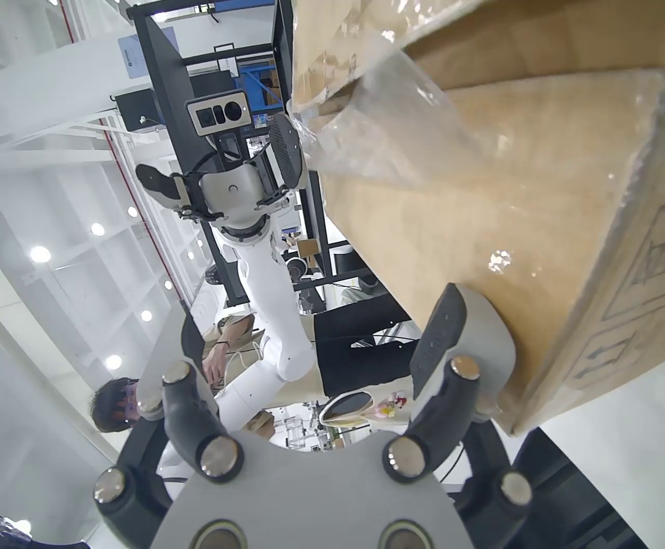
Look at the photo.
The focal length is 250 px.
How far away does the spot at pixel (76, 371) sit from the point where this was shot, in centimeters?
approx. 293.5 cm
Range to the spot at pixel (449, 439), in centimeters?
approx. 6.2 cm
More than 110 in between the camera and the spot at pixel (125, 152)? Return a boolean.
true
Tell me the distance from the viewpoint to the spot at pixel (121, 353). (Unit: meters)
approx. 3.906 m
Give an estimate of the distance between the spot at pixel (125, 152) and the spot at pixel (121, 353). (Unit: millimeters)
approx. 3553 mm
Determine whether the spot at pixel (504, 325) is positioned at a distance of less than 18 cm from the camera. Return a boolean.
true
